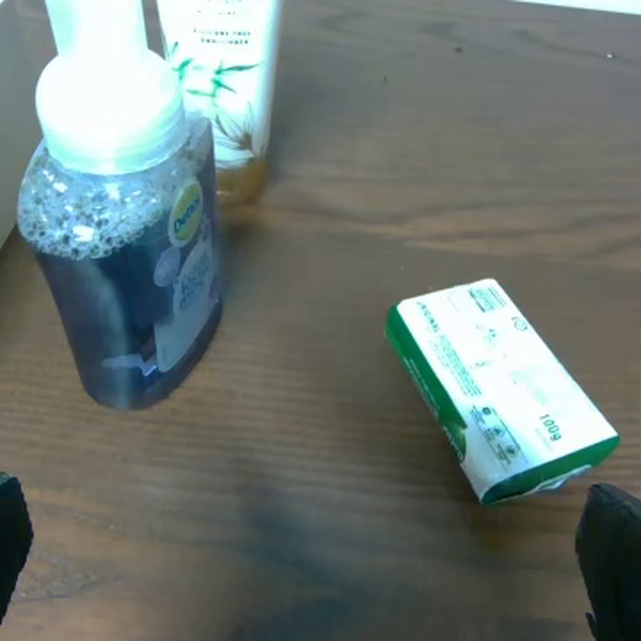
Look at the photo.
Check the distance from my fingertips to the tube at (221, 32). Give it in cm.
22.6

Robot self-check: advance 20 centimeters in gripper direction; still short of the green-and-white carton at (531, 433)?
No.

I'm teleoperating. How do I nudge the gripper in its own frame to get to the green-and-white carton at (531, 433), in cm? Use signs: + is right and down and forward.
(8.8, 5.7, 10.6)

